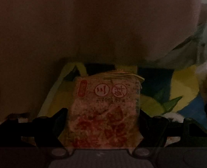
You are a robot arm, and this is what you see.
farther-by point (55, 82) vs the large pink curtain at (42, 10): 3.6 inches
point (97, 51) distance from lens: 12.7 inches
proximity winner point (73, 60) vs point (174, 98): point (174, 98)
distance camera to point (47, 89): 10.5 inches
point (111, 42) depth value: 11.5 inches
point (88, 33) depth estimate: 11.2 inches
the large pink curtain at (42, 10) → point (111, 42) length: 6.2 inches
